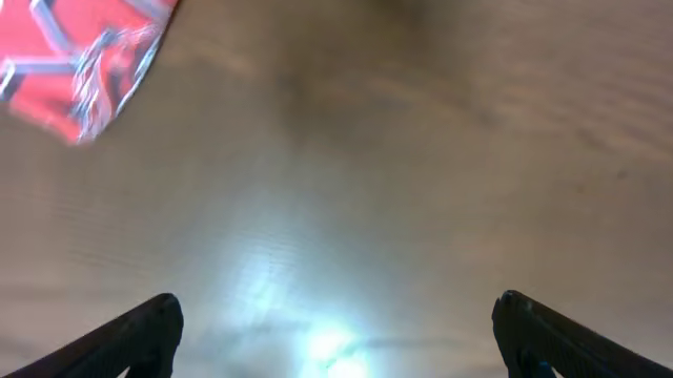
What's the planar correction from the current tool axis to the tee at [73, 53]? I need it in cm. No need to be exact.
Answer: Left: 18 cm and up: 6 cm.
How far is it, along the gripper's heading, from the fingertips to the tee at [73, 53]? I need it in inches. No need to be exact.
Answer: 7 in.
